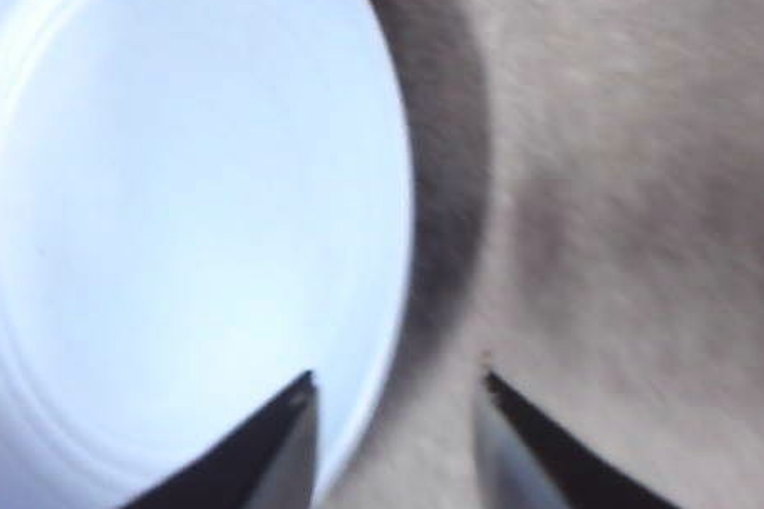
<question>Is the plate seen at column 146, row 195 beyond where the jaws end up after a 7 cm advance along their pointing direction? Reply YES or NO.</question>
<answer>YES</answer>
<question>To center the gripper on the plate, go left or right?</question>
<answer>left</answer>
